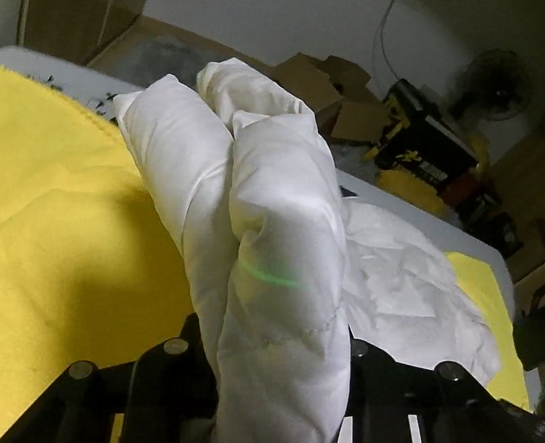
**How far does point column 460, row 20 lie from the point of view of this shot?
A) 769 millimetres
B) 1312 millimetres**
B

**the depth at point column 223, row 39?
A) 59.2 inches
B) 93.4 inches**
A

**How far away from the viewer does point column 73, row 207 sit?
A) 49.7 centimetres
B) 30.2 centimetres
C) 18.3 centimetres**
B

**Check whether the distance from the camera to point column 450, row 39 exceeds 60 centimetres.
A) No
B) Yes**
B

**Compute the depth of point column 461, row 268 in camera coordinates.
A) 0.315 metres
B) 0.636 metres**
B

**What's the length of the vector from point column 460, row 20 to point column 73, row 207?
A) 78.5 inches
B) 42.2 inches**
A

